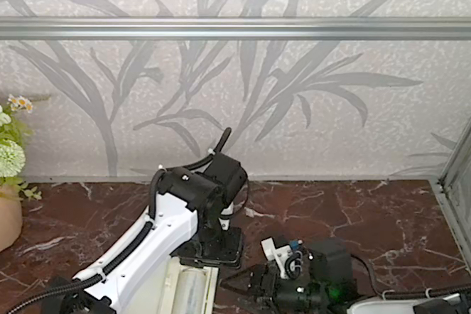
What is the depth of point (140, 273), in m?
0.631
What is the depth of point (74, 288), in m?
0.607
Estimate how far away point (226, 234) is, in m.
0.849
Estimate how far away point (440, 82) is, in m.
1.081
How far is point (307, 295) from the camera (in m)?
0.845
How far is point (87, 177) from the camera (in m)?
1.269
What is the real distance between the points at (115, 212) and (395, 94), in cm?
65.4
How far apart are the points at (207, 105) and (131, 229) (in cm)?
54.5
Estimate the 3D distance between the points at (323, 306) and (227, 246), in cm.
17.4
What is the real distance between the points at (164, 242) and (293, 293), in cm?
30.3
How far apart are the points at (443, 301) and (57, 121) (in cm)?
85.8
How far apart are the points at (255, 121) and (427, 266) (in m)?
0.471
